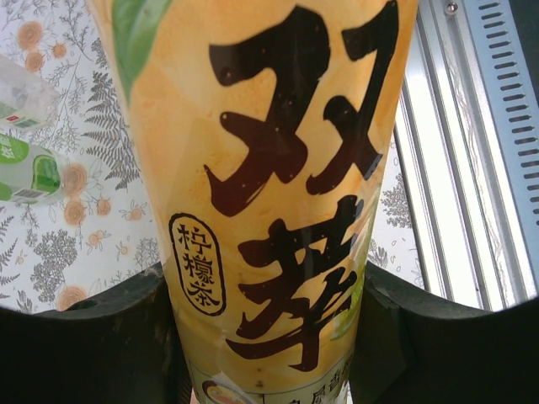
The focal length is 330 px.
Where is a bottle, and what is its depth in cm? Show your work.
Position in the image: (32, 170)
Endpoints: (34, 145), (34, 203)
Apparent size = 203 - 145 = 58 px
Real size ≈ 6.5 cm
Distance = focal length × real size / apparent size = 330 × 6.5 / 58 = 37.0 cm
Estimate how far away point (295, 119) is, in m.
0.048
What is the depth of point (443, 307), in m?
0.072
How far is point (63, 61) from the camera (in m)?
0.421
